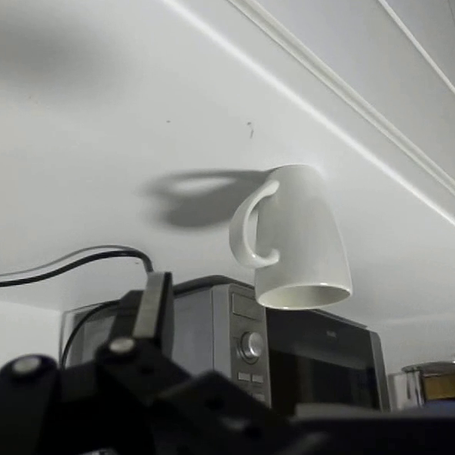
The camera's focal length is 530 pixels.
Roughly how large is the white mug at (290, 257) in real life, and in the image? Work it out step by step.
Real size ≈ 11.0 cm
Opposite edges: (266, 180), (306, 308)
Size in the image = √((306 - 266)² + (308 - 180)²) = 134 px
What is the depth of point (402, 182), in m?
0.45
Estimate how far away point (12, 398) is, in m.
0.10
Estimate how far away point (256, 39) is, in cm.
31.9
